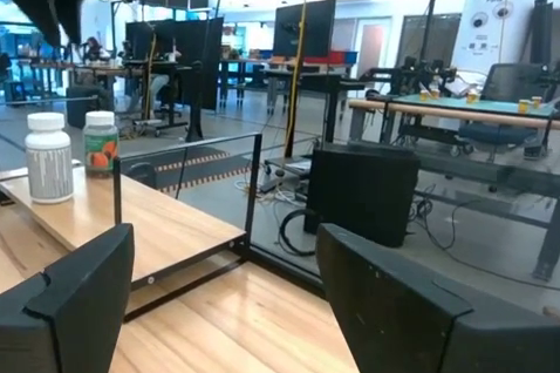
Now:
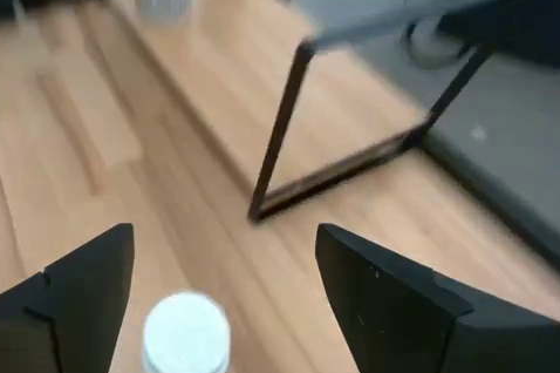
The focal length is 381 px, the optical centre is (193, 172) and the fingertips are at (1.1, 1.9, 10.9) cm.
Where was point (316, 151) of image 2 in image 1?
[165, 258]
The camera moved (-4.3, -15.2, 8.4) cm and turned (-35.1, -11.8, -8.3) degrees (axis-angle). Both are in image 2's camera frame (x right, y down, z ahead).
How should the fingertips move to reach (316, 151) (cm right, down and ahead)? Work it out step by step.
In image 1: (165, 258)
Lens distortion: small
With the camera's turn undone = (165, 258) rotated by (35.1, 11.8, 8.3) degrees = (252, 16)
Disparity in y = 16 - 151 = -135 px
Pixels from centre = 16 - 172 = -156 px
Depth = (focal length * move down - pixels from centre * move ahead) / disparity = (381 * (-15.2) - (-156) * 8.4) / (-135) = (-5791.2 - (-1310.4)) / (-135) = -4480.8 / (-135) = 33.2 cm
Right of the camera = (x - centre x) * depth / focal length = (316 - 193) * 33.2 / 381 = 10.7 cm
Down from the camera = (y - centre y) * depth / focal length = (151 - 172) * 33.2 / 381 = -1.8 cm
Offset = (right, down, depth) - fingertips = (10.7, -1.8, 33.2) - (1.1, 1.9, 10.9) = (9.6, -3.7, 22.3) cm
Would the fingertips close on that exact spot? no
